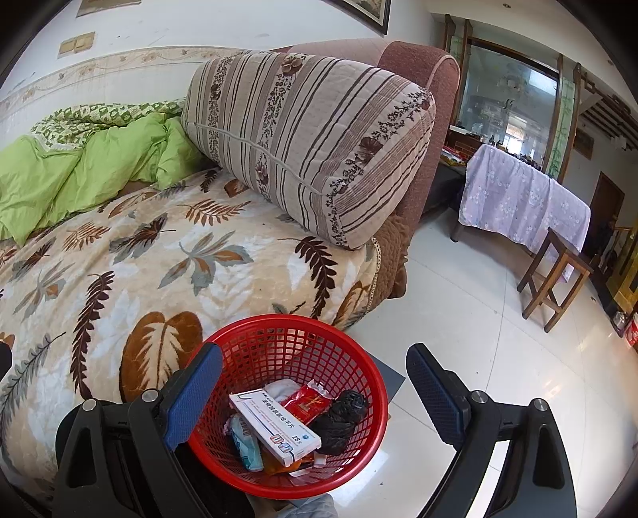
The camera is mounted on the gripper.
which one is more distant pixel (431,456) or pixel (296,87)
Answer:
pixel (431,456)
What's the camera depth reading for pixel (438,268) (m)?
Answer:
1.245 m
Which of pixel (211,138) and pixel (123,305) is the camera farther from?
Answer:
pixel (211,138)
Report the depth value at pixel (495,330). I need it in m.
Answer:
0.904 m
